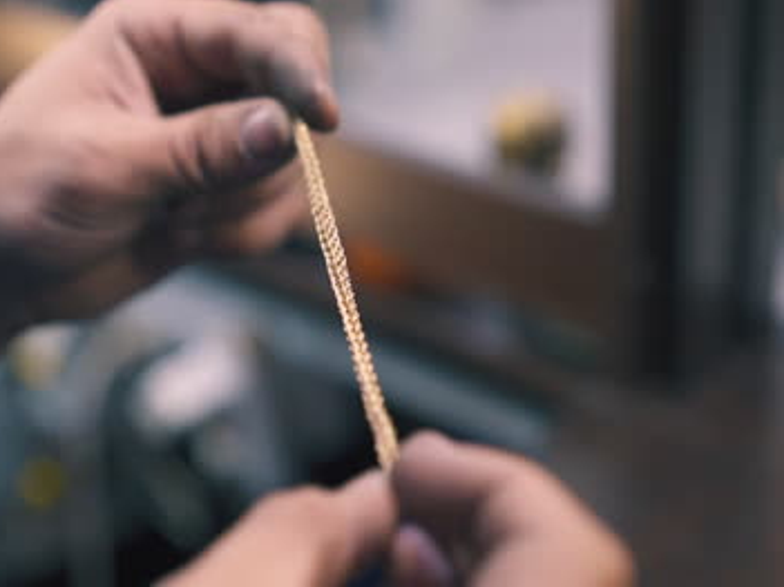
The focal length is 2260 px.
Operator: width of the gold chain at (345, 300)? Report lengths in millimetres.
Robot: ~3 millimeters
